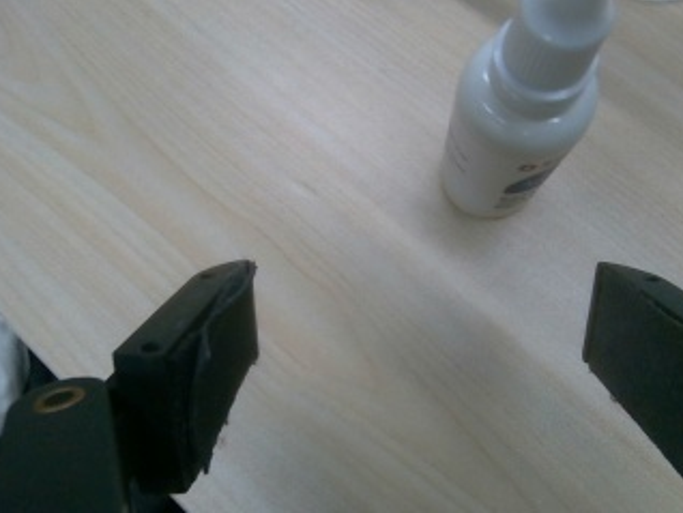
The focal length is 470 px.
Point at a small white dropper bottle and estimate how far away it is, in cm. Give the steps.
Position in the image: (527, 110)
Opposite edges: (459, 89), (591, 118)
Size in the image = √((591 - 459)² + (118 - 89)²) = 135 px
True size ≈ 2.8 cm
Distance = focal length · true size / size in the image = 470 · 2.8 / 135 = 9.7 cm
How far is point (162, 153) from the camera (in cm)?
16.0
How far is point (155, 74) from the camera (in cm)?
16.6
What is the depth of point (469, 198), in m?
0.135
